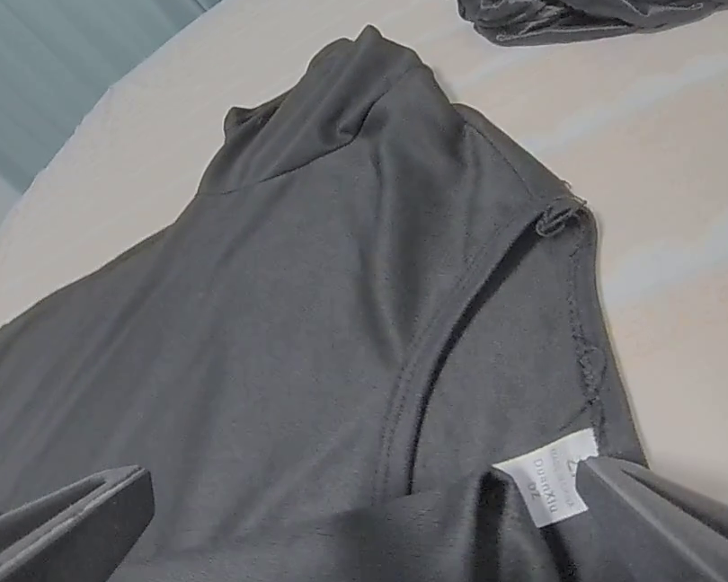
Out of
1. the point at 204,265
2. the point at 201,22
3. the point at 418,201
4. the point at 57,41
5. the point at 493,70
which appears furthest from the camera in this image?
the point at 57,41

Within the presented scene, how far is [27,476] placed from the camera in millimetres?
251

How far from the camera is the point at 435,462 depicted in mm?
135

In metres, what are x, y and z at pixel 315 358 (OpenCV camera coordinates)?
(-0.018, 0.026, 0.180)

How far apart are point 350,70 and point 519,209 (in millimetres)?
148

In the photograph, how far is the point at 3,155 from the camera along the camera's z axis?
1.984m

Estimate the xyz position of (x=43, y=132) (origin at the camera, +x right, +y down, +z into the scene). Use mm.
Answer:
(-1555, -736, 1887)

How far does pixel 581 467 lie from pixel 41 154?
2647 millimetres

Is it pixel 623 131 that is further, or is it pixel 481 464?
pixel 623 131

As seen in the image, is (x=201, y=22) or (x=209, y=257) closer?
(x=209, y=257)

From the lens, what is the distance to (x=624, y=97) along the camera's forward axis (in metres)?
0.169

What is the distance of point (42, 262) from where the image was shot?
534 millimetres

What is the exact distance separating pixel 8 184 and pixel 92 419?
270.7cm

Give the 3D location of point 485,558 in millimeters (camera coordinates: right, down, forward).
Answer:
(31, 68, 110)

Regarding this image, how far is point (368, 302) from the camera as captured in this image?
7.10 inches

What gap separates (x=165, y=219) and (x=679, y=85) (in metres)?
0.355

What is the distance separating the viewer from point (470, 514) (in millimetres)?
115

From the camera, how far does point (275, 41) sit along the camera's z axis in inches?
19.87

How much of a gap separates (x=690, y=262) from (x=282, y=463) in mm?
148

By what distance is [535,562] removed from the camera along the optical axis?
0.341 ft

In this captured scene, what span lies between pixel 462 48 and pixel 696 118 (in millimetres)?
155

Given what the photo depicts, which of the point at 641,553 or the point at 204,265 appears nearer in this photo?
the point at 641,553

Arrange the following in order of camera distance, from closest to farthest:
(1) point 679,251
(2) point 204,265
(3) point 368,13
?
(1) point 679,251 → (2) point 204,265 → (3) point 368,13
